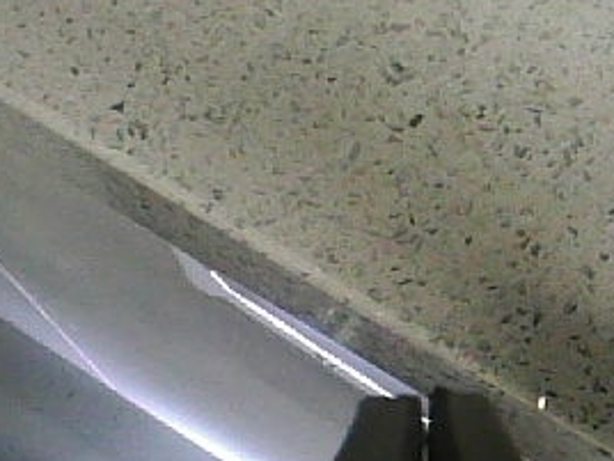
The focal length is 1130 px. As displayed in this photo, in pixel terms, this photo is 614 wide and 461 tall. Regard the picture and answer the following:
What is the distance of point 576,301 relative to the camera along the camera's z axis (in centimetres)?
22.7

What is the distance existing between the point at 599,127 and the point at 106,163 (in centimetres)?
10.8

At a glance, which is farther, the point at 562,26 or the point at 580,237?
the point at 562,26

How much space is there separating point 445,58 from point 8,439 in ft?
2.91

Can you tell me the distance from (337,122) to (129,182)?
4.7 centimetres

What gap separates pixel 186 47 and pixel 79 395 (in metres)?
0.84

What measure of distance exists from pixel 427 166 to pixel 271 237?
37 millimetres

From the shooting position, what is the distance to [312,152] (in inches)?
9.69

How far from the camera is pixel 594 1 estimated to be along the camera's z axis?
0.841ft

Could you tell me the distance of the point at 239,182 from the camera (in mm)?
245

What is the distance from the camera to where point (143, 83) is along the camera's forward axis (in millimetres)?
257

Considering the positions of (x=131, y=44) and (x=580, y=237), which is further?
(x=131, y=44)

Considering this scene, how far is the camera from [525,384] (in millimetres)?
221

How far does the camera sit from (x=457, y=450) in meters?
0.10

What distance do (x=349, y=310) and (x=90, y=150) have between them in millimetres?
68

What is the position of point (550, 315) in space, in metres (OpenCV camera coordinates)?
(0.049, 0.017, 0.226)

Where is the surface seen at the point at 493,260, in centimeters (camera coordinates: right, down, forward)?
(3.9, 0.6, 23.2)

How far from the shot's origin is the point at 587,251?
231 mm

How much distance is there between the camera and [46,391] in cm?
106.7

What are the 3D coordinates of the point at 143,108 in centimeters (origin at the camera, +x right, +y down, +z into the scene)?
(-3.6, -2.7, 25.5)
